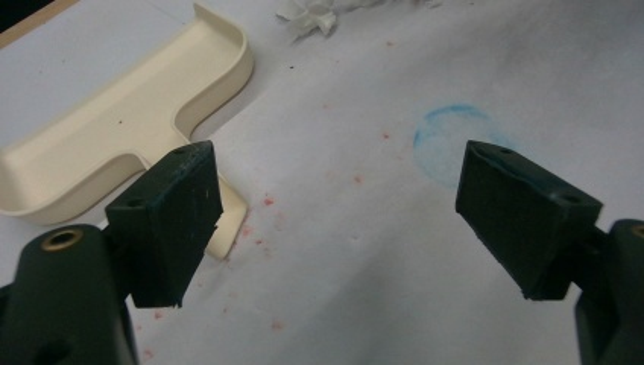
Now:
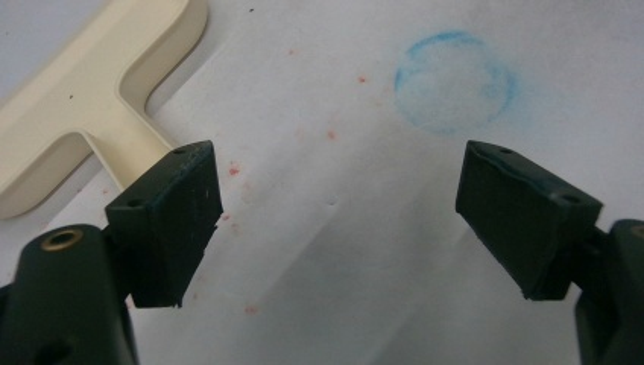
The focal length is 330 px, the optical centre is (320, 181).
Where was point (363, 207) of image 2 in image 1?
[383, 243]
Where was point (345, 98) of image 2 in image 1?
[371, 149]
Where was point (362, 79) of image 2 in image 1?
[385, 136]
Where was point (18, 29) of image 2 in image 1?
[76, 59]
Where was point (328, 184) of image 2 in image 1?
[353, 221]
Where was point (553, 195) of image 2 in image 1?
on the gripper
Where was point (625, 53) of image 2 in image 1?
[599, 138]
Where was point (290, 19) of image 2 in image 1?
[326, 79]
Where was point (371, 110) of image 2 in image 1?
[393, 161]
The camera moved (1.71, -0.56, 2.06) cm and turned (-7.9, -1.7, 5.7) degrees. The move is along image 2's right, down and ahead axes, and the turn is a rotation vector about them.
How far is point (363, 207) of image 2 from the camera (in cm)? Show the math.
Match in image 1: (383, 243)
Lens distortion: small
Without the rotation = (383, 243) rotated by (7.9, 1.7, -5.7) degrees = (396, 190)
Disparity in x = 396 - 363 = 33 px
Pixels from centre = 396 - 320 = 76 px
Depth = (focal length * move right - pixels from centre * move ahead) / disparity = (330 * 1.71 - 76 * 2.06) / 33 = (564.3 - 156.56) / 33 = 407.74 / 33 = 12.4 cm
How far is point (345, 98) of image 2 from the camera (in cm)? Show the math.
Match in image 1: (371, 149)
Lens distortion: small
Without the rotation = (371, 149) rotated by (7.9, 1.7, -5.7) degrees = (377, 96)
Disparity in x = 377 - 345 = 32 px
Pixels from centre = 377 - 320 = 57 px
Depth = (focal length * move right - pixels from centre * move ahead) / disparity = (330 * 1.71 - 57 * 2.06) / 32 = (564.3 - 117.42) / 32 = 446.88 / 32 = 14.0 cm
